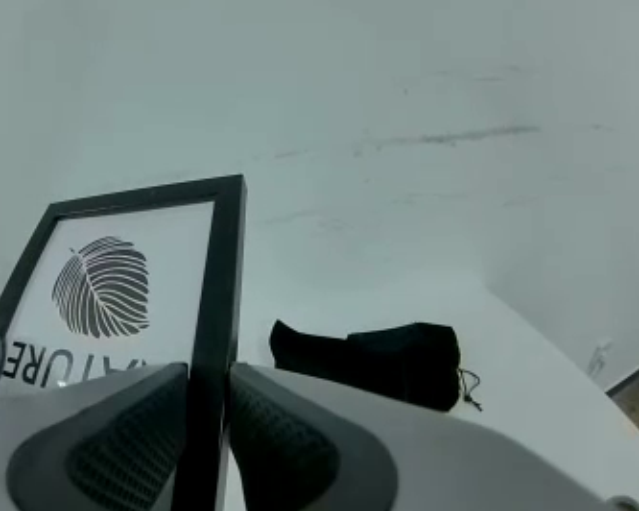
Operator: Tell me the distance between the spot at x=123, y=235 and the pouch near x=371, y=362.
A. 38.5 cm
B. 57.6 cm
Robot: A
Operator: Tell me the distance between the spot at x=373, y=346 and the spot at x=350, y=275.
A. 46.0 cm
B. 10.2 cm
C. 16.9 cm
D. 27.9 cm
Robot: C
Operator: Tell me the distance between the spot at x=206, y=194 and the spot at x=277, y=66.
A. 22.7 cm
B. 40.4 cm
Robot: B
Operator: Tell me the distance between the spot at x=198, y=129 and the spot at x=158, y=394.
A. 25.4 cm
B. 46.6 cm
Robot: B
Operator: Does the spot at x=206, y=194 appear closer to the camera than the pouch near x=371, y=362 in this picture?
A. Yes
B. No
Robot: A
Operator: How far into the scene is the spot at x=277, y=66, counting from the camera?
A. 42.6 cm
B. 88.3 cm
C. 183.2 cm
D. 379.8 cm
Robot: A
